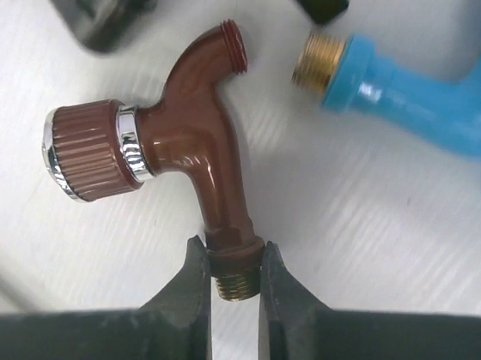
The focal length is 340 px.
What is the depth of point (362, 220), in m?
0.147
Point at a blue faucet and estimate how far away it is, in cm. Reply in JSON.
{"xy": [423, 95], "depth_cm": 11.7}
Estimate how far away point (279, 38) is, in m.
0.136
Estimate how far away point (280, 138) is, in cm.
14.5
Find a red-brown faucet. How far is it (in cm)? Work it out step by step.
Location: (196, 146)
Edge pixels: (51, 177), (238, 159)
Size in pixels = √((238 - 51)² + (177 - 159)²) = 188 px
True size ≈ 6.8 cm
Distance from the camera = focal length × true size / size in pixels = 340 × 6.8 / 188 = 12.3 cm
